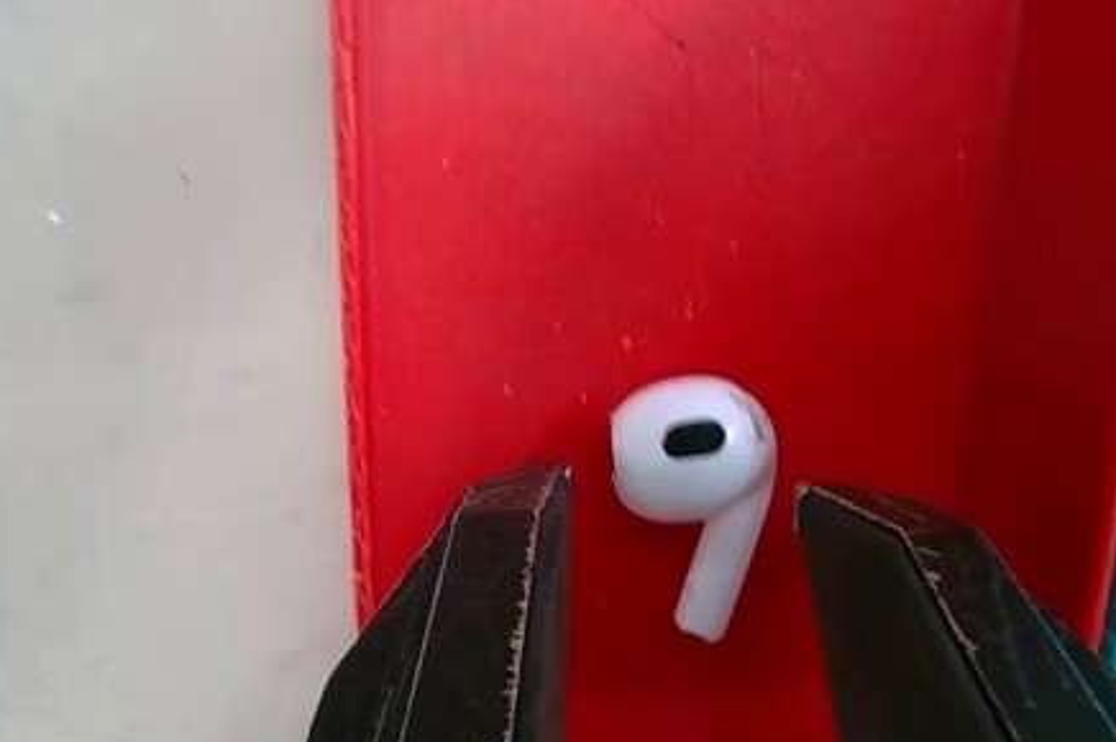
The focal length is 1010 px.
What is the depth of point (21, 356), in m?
0.105
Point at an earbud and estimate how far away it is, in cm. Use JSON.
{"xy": [692, 438], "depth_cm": 10.5}
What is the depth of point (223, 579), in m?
0.112
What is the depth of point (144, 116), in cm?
9.9
